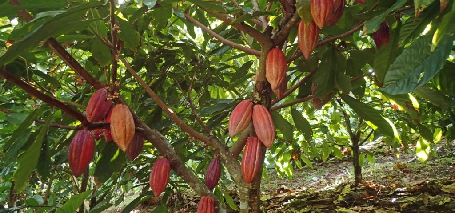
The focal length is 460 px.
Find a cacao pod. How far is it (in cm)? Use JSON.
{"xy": [81, 151], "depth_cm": 156.4}
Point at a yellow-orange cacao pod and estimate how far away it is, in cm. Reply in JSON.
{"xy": [121, 126], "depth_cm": 158.2}
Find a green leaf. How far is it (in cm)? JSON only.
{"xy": [29, 159], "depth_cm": 144.3}
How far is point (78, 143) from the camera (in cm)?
154.2
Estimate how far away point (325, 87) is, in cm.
196.5
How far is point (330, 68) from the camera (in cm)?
200.9
